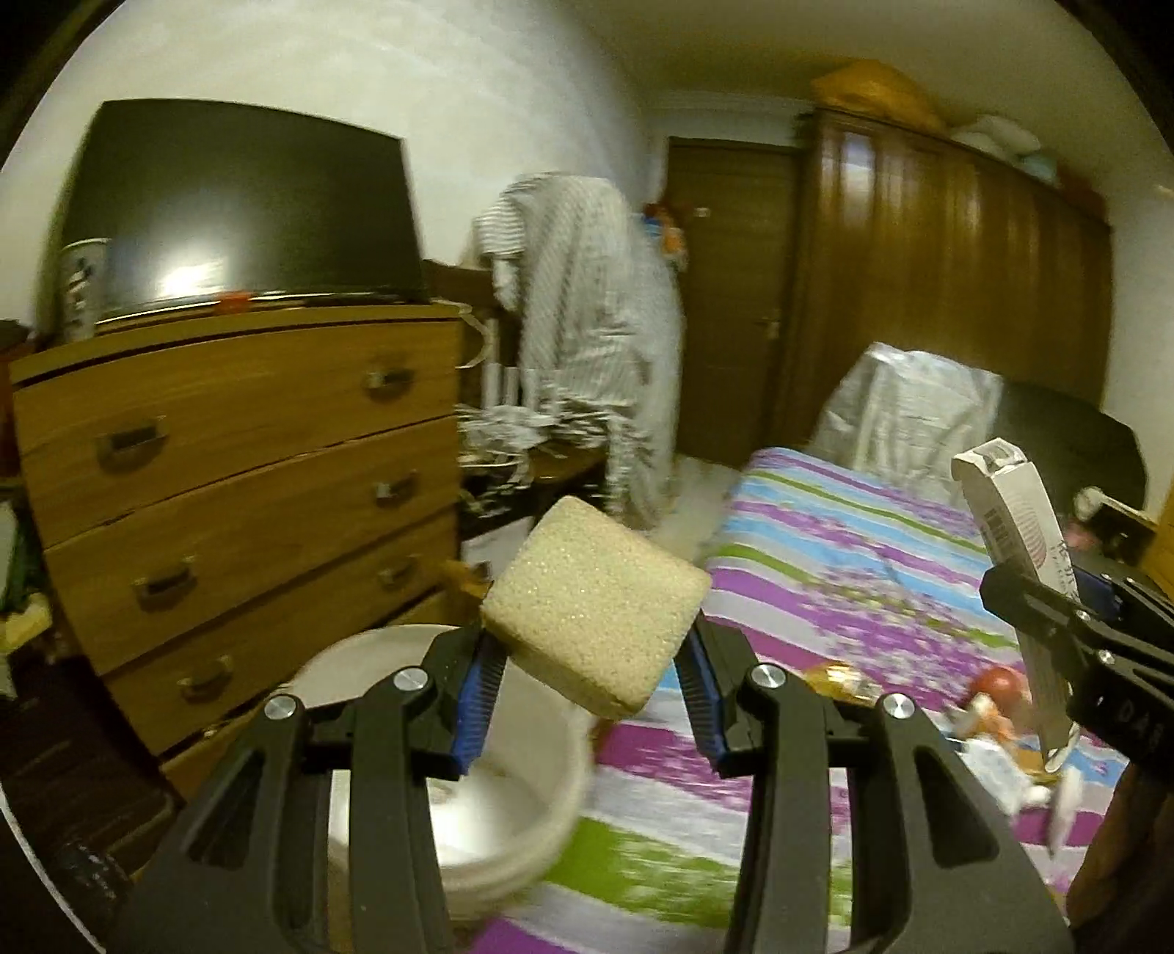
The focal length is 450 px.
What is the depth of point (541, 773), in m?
0.353
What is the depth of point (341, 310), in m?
0.522
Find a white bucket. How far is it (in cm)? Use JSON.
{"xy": [513, 807], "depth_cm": 34.6}
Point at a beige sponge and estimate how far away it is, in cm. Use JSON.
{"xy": [594, 609], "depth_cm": 9.1}
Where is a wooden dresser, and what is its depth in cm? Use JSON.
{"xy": [243, 478], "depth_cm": 44.7}
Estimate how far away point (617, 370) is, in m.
1.330
